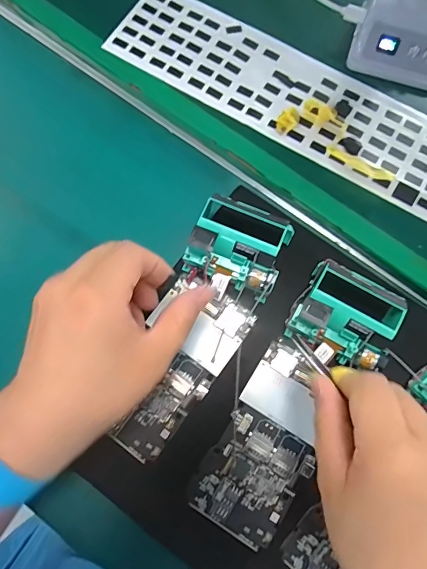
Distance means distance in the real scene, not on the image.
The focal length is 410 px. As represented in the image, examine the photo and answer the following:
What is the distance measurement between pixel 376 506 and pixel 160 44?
0.38 m

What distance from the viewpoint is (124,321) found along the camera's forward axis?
206 mm

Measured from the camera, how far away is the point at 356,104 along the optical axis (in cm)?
34.8

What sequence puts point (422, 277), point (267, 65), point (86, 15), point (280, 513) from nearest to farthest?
1. point (280, 513)
2. point (422, 277)
3. point (267, 65)
4. point (86, 15)

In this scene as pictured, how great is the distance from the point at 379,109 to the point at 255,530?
1.125ft

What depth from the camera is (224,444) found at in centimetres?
28.4

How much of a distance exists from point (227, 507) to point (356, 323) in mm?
153

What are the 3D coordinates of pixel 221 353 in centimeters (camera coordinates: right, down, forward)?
(0.6, 5.1, 29.8)

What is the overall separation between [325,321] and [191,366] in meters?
0.10

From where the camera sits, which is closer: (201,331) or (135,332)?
(135,332)

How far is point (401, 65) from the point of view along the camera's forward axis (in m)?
0.35

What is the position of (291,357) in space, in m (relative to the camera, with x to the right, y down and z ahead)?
(0.058, 0.054, 0.298)

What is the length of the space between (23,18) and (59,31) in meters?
0.04

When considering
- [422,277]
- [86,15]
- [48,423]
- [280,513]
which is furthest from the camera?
[86,15]

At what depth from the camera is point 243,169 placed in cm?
33.4

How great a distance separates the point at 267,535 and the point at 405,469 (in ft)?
0.45

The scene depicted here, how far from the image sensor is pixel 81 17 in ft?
1.82

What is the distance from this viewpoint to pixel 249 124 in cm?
34.2

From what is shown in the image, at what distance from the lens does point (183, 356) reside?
298mm

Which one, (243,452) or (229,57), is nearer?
(243,452)

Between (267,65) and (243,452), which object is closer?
(243,452)

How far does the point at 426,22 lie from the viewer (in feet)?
1.09

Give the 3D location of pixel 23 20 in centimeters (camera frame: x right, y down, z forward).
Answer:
(-17.2, -23.8, 36.6)
